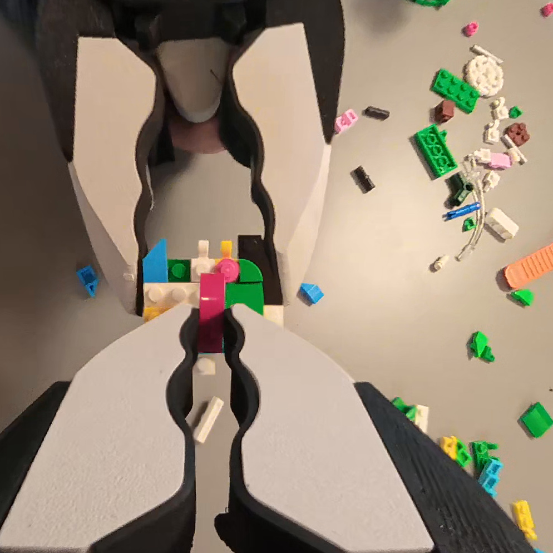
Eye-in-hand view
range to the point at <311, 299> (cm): 26
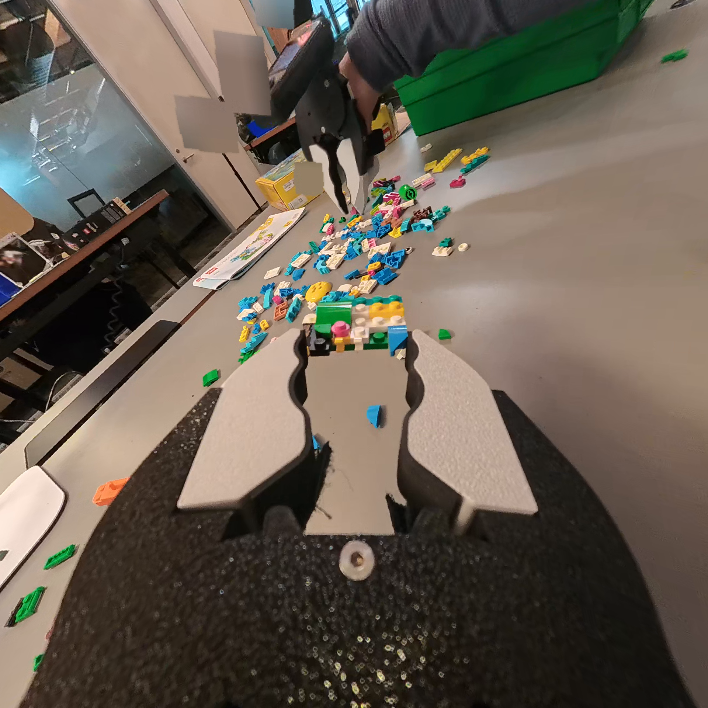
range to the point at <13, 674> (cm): 18
